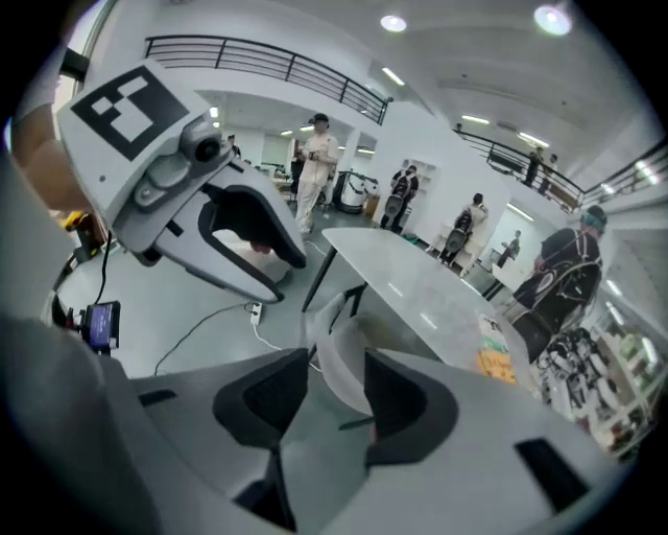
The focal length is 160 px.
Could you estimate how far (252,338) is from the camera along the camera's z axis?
3.173 ft

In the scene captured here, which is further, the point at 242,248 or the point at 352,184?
the point at 352,184

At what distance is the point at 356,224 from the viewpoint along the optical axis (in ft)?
11.79

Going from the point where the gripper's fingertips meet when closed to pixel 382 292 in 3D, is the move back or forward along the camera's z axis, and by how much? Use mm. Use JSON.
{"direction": "forward", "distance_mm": 435}

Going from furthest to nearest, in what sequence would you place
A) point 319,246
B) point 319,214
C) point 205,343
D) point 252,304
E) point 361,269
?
point 319,214, point 319,246, point 252,304, point 205,343, point 361,269

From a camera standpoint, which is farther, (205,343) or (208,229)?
(205,343)

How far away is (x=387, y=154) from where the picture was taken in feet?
11.96

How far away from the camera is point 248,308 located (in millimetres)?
1139

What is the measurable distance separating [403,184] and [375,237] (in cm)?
243.9

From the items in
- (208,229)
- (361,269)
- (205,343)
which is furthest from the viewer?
(205,343)

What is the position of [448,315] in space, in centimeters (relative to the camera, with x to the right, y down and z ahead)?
(43.7, 17.6, 52.3)

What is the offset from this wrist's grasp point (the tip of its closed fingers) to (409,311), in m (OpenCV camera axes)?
(0.256, 0.089, 0.386)

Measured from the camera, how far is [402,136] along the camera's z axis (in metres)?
3.17

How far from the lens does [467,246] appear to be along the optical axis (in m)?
2.73

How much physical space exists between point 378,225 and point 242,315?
380.3 cm

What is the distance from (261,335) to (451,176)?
428.5 cm

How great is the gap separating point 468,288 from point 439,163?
357.2 centimetres

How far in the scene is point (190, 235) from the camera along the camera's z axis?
0.248 feet

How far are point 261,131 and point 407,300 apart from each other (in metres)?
6.95

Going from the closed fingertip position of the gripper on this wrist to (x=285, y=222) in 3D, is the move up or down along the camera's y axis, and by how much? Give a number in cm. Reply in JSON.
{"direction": "up", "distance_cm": 9.4}

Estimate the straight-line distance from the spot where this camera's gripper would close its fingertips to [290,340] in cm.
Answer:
108.8

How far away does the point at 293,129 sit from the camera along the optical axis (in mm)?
4213

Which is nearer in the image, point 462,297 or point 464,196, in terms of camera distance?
point 462,297

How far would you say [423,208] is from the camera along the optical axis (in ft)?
11.16

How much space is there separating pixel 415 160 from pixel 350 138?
1.93m

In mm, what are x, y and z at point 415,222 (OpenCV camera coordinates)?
(2028, -1204, 3642)

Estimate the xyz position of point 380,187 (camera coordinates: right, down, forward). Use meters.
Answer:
(1.280, -2.349, 4.117)
